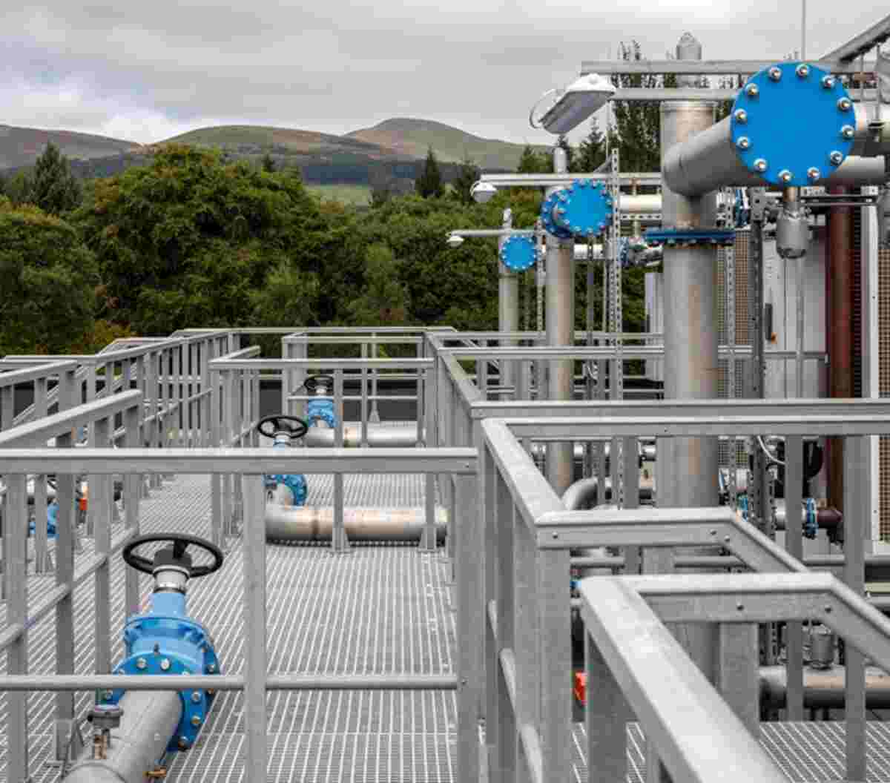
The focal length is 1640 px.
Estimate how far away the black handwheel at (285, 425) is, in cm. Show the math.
Edge pixels: (255, 426), (308, 427)
True size ≈ 35.5 cm
Size in pixels = sqrt((308 - 255)^2 + (427 - 426)^2) = 53 px
Distance = focal length * true size / size in pixels = 1640 * 35.5 / 53 = 1098.5 cm
